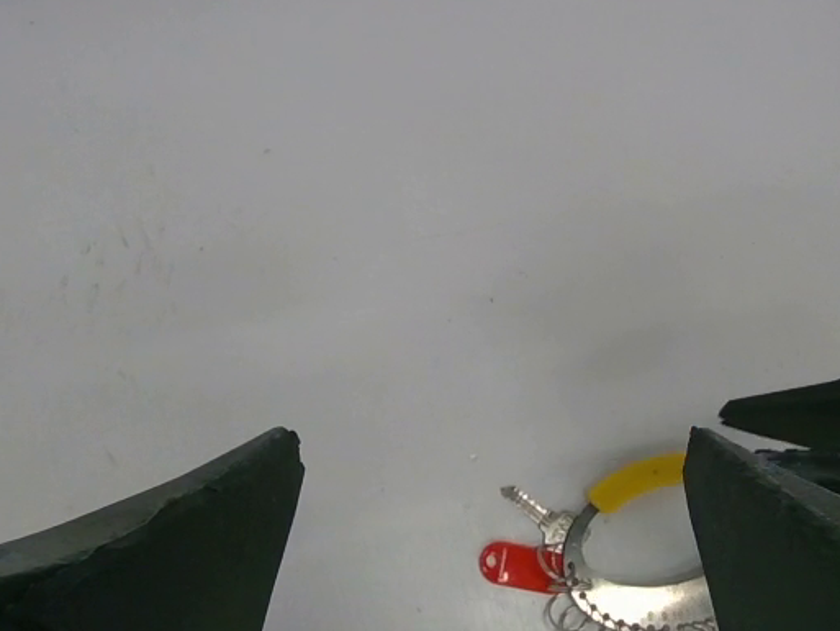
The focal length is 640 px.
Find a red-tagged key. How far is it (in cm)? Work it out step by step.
Location: (510, 564)
Endpoints: (480, 559), (546, 571)
Size in pixels = √((546 - 480)² + (571 - 559)²) = 67 px
Actual size ≈ 3.6 cm
Distance = focal length × actual size / size in pixels = 640 × 3.6 / 67 = 34.4 cm
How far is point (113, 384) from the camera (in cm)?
33.4
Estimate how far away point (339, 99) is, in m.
0.423
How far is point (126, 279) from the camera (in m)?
0.355
